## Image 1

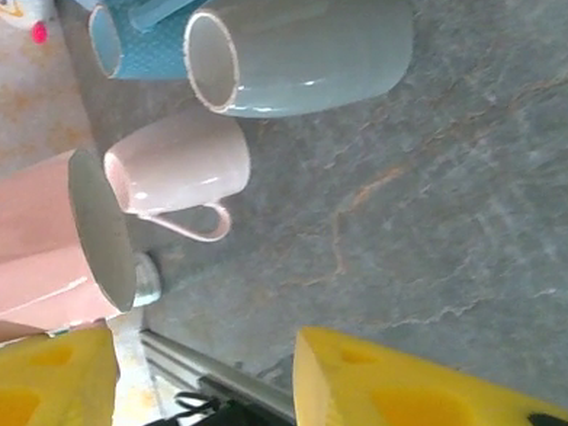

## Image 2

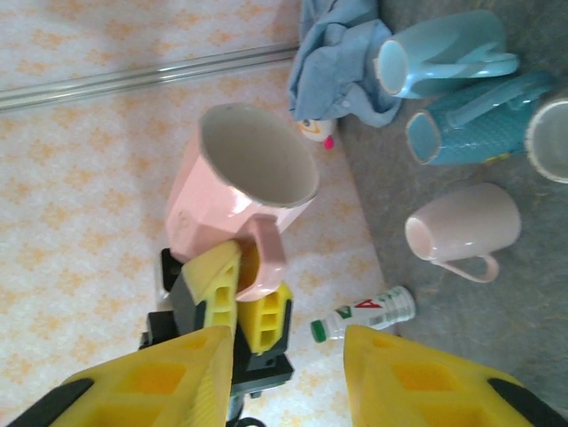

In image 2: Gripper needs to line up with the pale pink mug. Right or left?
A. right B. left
A
